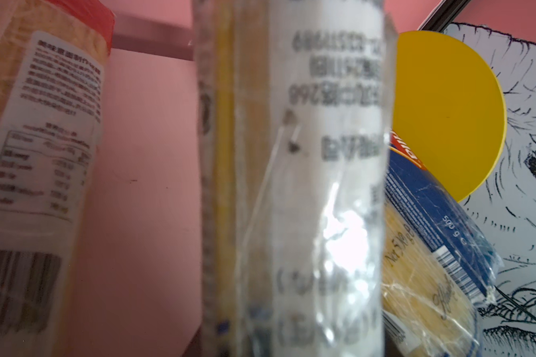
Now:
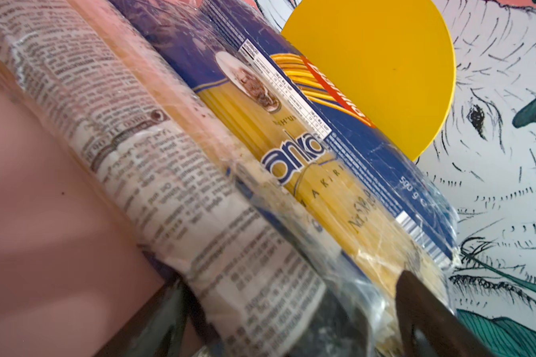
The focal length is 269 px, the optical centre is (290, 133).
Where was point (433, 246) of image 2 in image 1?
[469, 281]
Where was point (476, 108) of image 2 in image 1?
[535, 155]
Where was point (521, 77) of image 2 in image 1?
out of view
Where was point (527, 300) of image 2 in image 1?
out of view
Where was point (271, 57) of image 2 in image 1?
hidden
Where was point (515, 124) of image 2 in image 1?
out of view
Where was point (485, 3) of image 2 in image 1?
out of view
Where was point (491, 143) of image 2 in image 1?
out of view
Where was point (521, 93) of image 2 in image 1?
out of view
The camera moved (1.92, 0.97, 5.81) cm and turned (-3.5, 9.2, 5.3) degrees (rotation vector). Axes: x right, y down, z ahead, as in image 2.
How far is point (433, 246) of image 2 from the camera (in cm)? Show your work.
Match in image 1: (469, 281)
Lens distortion: small, but non-square pixels can throw off triangulation
Depth by eye ≈ 16.1 cm
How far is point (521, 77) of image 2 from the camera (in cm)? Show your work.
Match in image 1: out of view, so can't triangulate
Depth by eye ≈ 44.6 cm
